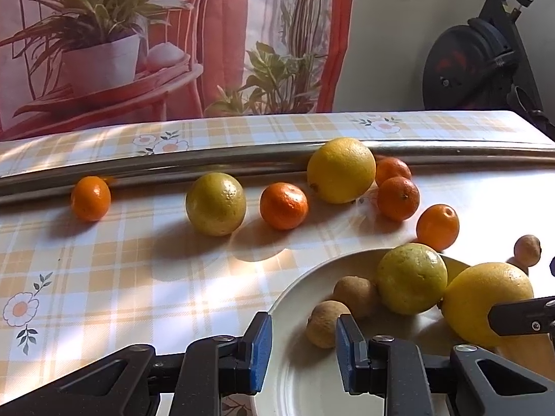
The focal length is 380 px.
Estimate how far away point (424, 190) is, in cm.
37.4
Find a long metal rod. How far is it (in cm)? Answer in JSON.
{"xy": [284, 157], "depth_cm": 34.7}
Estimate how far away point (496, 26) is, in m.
1.003
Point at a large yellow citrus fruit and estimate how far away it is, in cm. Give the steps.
Location: (340, 170)
Endpoints: (321, 147), (362, 194)
Size in the image = √((362 - 321)² + (194 - 147)²) = 62 px
Real size ≈ 5.3 cm
Distance = focal length · real size / size in the image = 380 · 5.3 / 62 = 32.5 cm
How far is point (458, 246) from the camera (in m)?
0.315
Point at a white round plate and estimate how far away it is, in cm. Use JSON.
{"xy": [301, 393], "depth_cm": 20.1}
